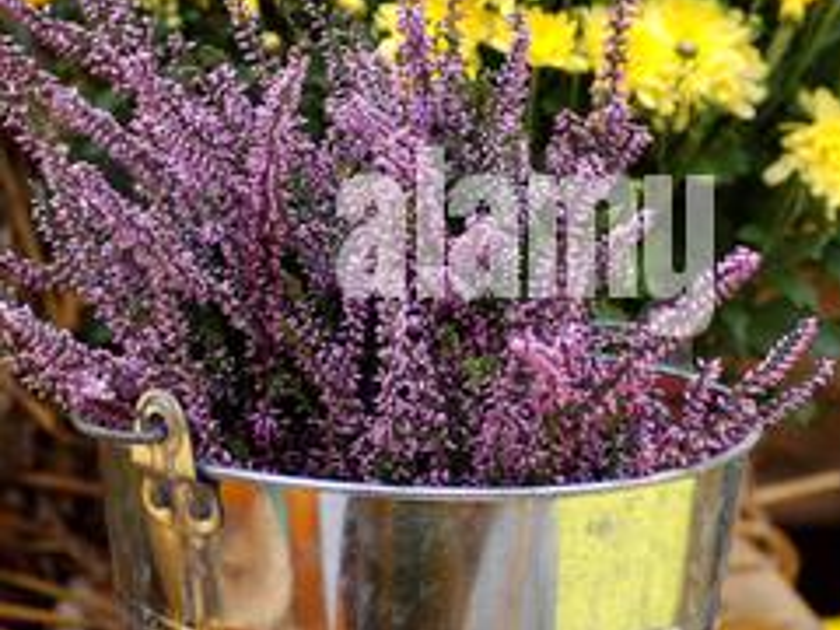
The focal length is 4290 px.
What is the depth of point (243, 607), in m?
1.449
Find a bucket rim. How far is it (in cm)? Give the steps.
Location: (439, 488)
Edges: (75, 425), (740, 460)
Size in pixels = sqrt((740 - 75)**2 + (460 - 425)**2) = 666 px
Physical size ~ 22.0 cm
Distance from the camera = focal length * physical size / size in pixels = 4290 * 22.0 / 666 = 141.7 cm
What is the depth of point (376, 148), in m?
1.425
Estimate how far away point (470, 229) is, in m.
1.413
